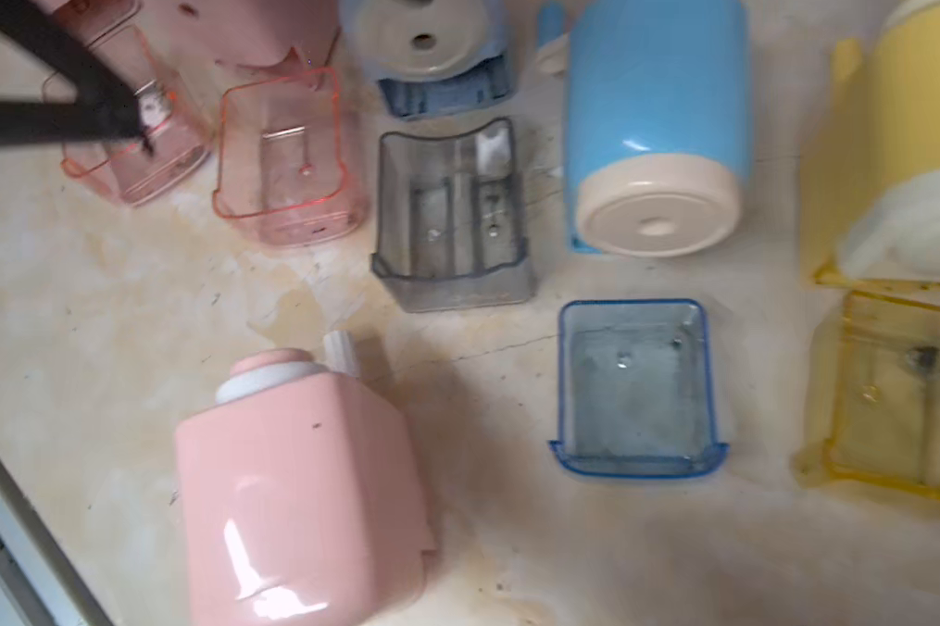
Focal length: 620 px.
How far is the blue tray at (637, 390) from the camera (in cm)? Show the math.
Actual size ≈ 5.7 cm
Edge pixels: (558, 391), (713, 388)
Size in pixels = √((713 - 558)² + (391 - 388)²) = 155 px
Depth = focal length × actual size / size in pixels = 620 × 5.7 / 155 = 22.8 cm
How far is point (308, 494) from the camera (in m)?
0.168
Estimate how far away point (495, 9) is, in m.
0.220
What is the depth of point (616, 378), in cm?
24.2
